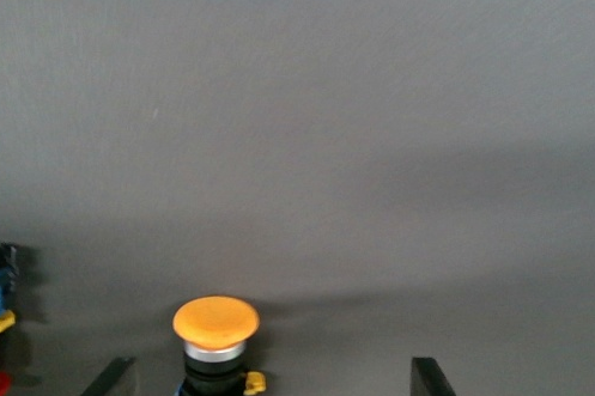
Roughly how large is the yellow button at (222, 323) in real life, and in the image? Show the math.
Real size ≈ 4.0 cm
Opposite edges: (174, 323), (259, 323)
Size in pixels = 259 − 174 = 85 px
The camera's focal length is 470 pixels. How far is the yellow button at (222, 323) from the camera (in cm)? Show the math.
Distance = focal length × real size / size in pixels = 470 × 4.0 / 85 = 22.1 cm
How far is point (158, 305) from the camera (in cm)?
24.0
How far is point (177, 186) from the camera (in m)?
0.225
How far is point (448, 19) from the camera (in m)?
0.209
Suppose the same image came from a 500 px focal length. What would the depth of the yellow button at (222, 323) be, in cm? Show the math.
Distance = focal length × real size / size in pixels = 500 × 4.0 / 85 = 23.5 cm
